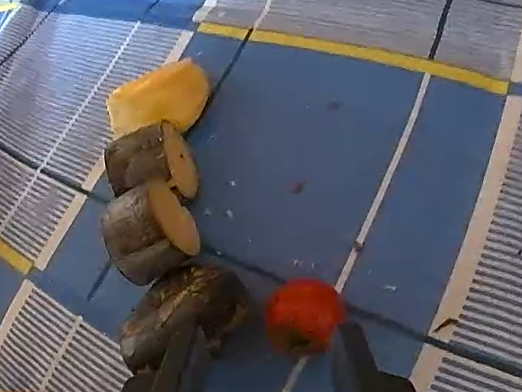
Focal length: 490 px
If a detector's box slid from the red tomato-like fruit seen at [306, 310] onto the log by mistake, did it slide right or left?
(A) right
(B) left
(B) left
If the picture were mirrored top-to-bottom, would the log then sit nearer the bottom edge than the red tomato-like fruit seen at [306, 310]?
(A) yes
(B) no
(A) yes
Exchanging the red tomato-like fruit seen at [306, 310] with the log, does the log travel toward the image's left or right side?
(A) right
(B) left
(A) right
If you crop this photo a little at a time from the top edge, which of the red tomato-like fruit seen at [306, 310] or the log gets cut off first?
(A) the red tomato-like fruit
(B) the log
(B) the log
